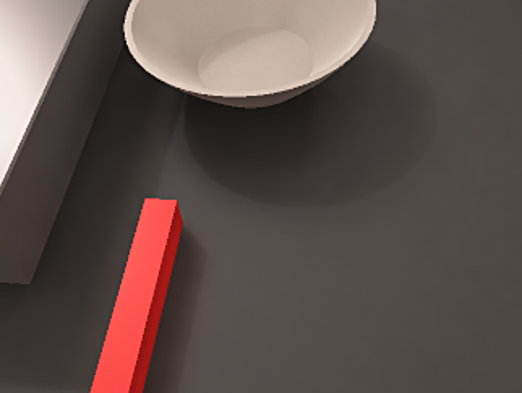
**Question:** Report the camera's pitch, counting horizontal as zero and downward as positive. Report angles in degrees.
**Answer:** ~47°

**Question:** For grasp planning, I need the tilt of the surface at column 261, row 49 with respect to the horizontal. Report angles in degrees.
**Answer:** ~0°

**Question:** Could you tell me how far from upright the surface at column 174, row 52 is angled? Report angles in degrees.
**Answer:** ~44°

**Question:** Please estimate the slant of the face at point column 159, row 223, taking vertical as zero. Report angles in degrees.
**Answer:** ~90°

